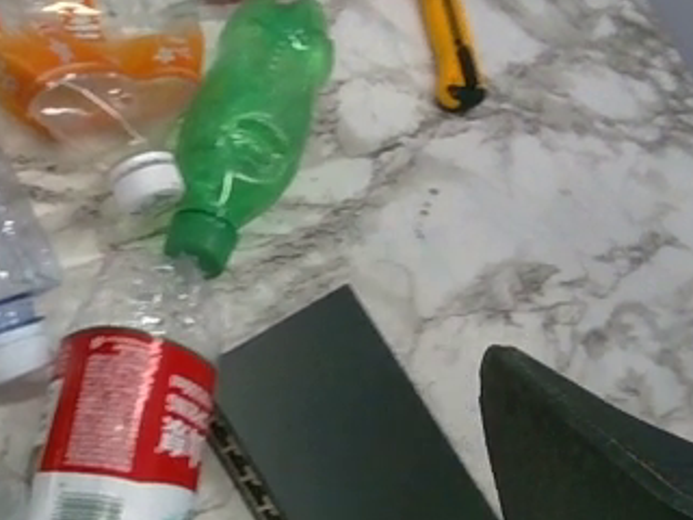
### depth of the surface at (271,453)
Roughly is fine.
The distance between the lens and the surface at (271,453) is 358 millimetres.

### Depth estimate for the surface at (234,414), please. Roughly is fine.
Seen from the camera, the surface at (234,414) lies at a depth of 356 millimetres.

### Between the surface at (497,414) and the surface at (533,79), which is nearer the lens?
Comparing how far the surface at (533,79) and the surface at (497,414) are from the camera, the nearer is the surface at (497,414).

